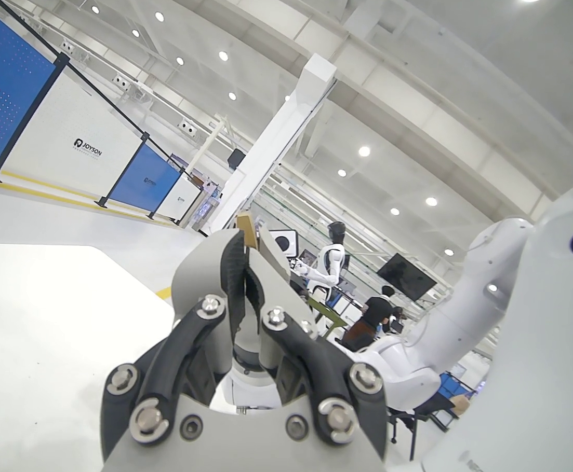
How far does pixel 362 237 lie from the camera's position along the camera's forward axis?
6207 millimetres

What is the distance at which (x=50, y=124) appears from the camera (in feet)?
6.083

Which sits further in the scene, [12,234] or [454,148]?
[454,148]

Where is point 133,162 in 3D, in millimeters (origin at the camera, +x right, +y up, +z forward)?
(-2028, 1001, 3117)

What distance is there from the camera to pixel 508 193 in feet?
12.225

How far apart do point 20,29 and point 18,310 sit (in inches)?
87.95

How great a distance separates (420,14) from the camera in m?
2.858

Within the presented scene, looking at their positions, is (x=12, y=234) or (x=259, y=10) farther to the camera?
(x=259, y=10)

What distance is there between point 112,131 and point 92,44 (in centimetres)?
493.5

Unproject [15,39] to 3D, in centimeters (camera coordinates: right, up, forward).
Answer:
(-174.2, 131.3, 129.9)

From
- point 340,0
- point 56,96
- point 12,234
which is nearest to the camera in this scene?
point 12,234

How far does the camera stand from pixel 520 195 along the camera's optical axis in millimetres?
3737

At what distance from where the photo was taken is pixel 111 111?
2.364m

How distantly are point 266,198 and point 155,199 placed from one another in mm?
2641

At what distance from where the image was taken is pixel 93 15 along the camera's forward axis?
4.975 metres

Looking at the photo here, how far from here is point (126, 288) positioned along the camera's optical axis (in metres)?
0.562

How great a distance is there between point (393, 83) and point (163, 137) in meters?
4.907
